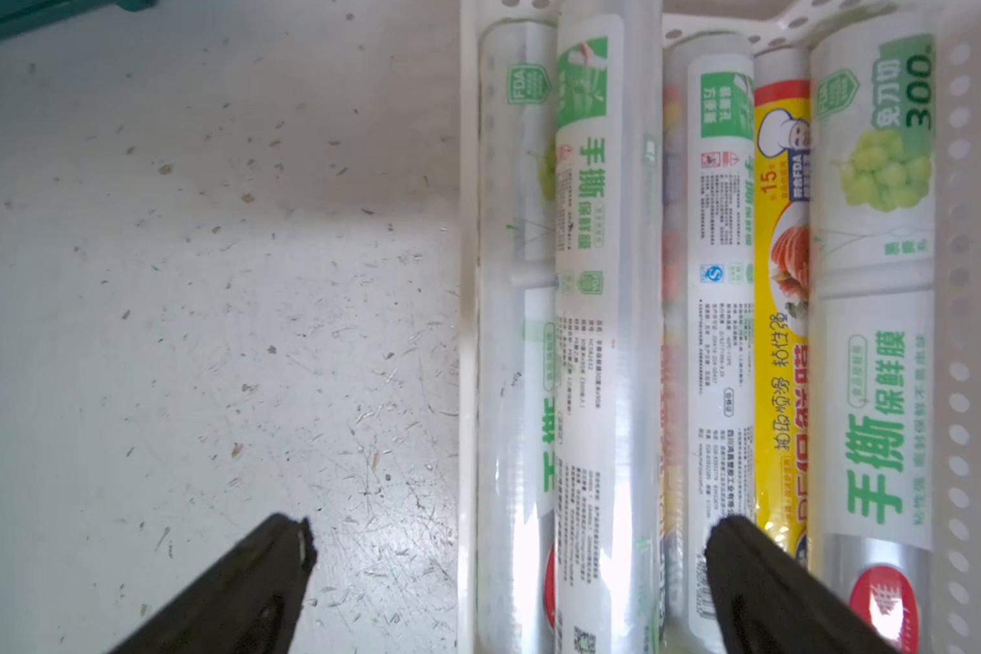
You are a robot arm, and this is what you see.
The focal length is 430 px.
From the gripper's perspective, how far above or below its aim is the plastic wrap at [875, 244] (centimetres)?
Up: 1.9 centimetres.
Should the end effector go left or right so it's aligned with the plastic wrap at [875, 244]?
Right.
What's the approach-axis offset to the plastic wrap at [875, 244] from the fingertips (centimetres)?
11.9 centimetres.
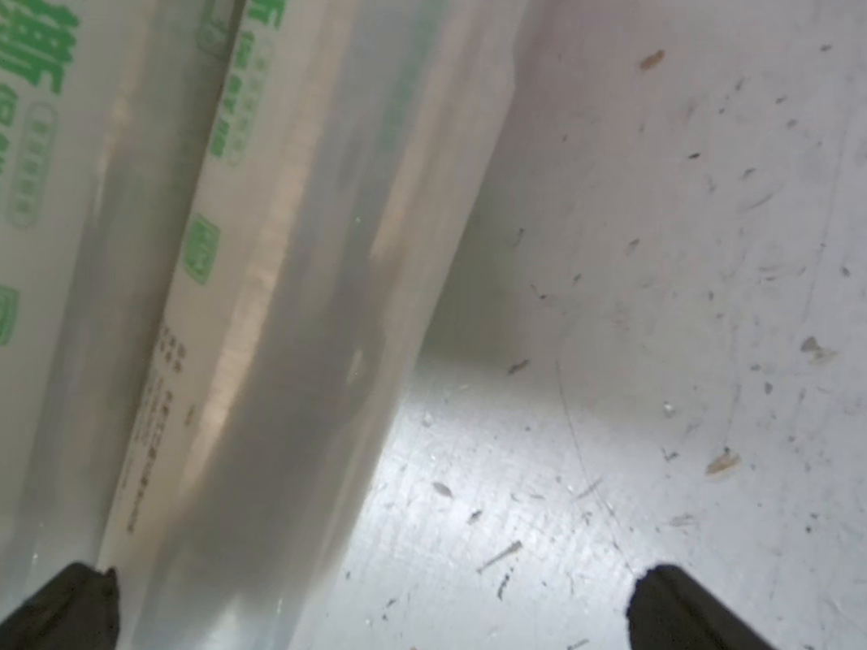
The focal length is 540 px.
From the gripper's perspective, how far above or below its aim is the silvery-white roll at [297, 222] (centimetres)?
Up: 5.9 centimetres.
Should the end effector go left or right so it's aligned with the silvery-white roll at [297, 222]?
Left.
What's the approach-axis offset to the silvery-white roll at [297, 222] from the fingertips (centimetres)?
1.5 centimetres.
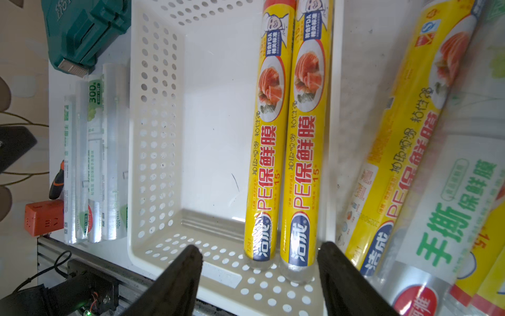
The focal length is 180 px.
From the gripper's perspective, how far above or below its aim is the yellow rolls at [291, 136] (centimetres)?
Up: 2.0 centimetres.
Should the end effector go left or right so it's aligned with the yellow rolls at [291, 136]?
Right.
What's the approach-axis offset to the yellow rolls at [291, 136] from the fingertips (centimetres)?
11.6 centimetres.
